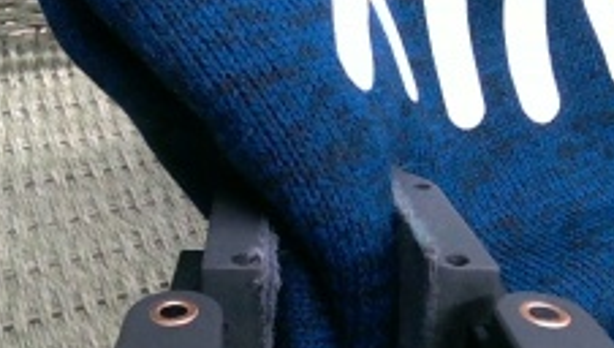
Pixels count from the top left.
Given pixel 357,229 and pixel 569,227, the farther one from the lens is pixel 569,227.
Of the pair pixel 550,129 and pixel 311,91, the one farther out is pixel 550,129.
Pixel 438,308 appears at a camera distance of 76 millimetres.
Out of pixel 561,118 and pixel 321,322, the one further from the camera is pixel 561,118.
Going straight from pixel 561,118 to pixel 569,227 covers 25 millimetres.
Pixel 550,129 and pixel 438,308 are 76 millimetres apart.
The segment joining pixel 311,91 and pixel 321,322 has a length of 35 millimetres.
